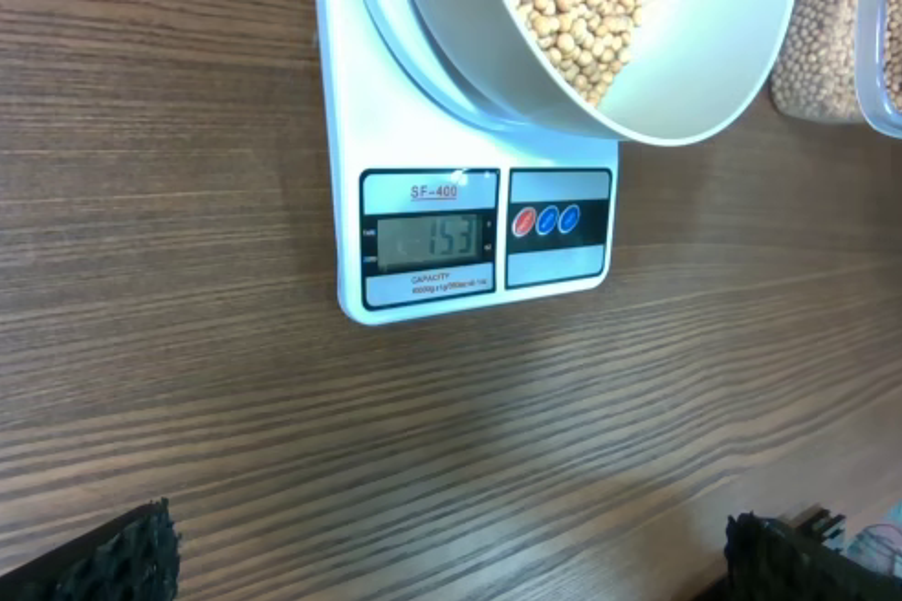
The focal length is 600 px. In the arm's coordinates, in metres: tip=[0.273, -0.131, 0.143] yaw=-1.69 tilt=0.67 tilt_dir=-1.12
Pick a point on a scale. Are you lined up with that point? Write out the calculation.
Scale: at (475, 193)
Going straight down, the gripper lands at: (232, 379)
Error right in the picture ≈ 0.098 m
Error up in the picture ≈ 0.074 m
Picture right, in the arm's axes = (cos(yaw), sin(yaw)) = (cos(-1.69), sin(-1.69)) = (-0.119, -0.993)
Picture up, in the arm's axes = (-sin(yaw), cos(yaw)) = (0.993, -0.119)
Move = error right × picture right + error up × picture up = 0.098 × (-0.119, -0.993) + 0.074 × (0.993, -0.119) = (0.062, -0.106) m
Target = tip + move = (0.273, -0.131) + (0.062, -0.106) = (0.335, -0.237) m
Length of the move = √(0.062² + (-0.106)²) = 0.123 m
Lined up (within 0.02 m)? 0.123 ≥ 0.02, so no
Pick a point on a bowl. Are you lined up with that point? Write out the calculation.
Bowl: at (708, 43)
Going straight down, the gripper lands at: (232, 379)
Error right in the picture ≈ 0.174 m
Error up in the picture ≈ 0.136 m
Picture right, in the arm's axes = (cos(yaw), sin(yaw)) = (cos(-1.69), sin(-1.69)) = (-0.119, -0.993)
Picture up, in the arm's axes = (-sin(yaw), cos(yaw)) = (0.993, -0.119)
Move = error right × picture right + error up × picture up = 0.174 × (-0.119, -0.993) + 0.136 × (0.993, -0.119) = (0.114, -0.189) m
Target = tip + move = (0.273, -0.131) + (0.114, -0.189) = (0.387, -0.320) m
Length of the move = √(0.114² + (-0.189)²) = 0.221 m
Lined up (within 0.02 m)? 0.221 ≥ 0.02, so no
